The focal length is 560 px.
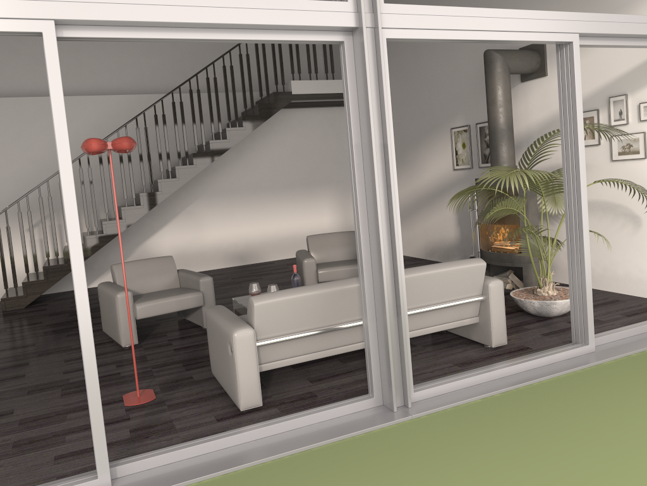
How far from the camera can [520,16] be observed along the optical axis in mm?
3567

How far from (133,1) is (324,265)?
412 centimetres

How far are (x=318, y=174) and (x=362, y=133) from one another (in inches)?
281

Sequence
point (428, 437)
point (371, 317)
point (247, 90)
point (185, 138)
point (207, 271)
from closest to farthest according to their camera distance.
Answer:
point (428, 437) → point (371, 317) → point (185, 138) → point (207, 271) → point (247, 90)

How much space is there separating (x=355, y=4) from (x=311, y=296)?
1772 millimetres

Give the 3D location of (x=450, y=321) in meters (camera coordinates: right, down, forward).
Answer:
(0.95, 0.75, 4.18)

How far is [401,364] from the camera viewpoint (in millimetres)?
3309

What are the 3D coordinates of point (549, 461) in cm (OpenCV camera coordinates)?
(106, 112, 262)

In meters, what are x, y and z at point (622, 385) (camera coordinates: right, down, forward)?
(1.81, 0.99, 3.39)

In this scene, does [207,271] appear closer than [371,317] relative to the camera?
No

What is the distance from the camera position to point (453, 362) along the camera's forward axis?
13.3ft

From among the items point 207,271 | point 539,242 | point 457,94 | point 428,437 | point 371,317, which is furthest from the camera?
point 207,271

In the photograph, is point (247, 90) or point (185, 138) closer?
point (185, 138)

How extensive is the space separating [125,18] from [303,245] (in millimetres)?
7803

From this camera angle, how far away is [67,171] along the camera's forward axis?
2.57 m

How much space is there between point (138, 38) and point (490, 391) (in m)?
2.81

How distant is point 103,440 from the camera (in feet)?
8.76

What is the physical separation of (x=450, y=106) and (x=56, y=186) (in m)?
6.03

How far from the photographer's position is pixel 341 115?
34.4ft

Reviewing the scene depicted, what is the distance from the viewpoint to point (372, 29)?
10.4 feet

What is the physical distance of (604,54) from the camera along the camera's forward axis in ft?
17.8

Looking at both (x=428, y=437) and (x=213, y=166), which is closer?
(x=428, y=437)

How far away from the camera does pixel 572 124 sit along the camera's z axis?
3.85m
